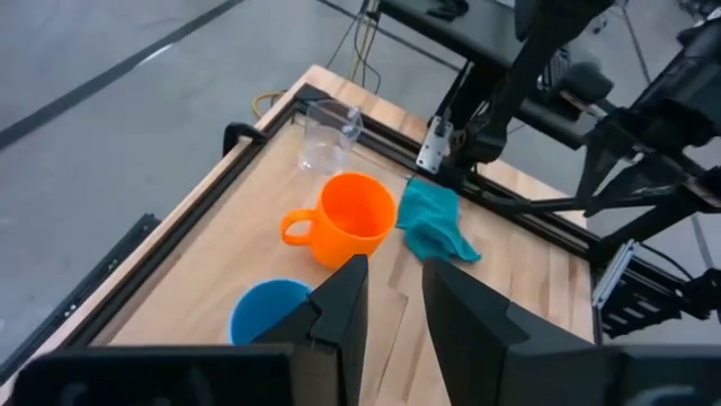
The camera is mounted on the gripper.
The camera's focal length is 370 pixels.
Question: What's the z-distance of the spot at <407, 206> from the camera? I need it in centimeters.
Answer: About 69.8 cm.

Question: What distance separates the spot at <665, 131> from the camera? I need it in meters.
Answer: Estimated at 0.316 m.

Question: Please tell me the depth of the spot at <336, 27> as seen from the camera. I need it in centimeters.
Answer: Its depth is about 264.3 cm.

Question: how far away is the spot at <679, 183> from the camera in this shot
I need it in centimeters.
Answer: It's 32.7 cm away.

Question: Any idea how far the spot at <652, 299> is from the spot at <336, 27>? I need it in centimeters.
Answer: They're about 252.4 cm apart.

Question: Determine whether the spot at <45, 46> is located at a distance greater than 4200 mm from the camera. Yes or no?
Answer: No

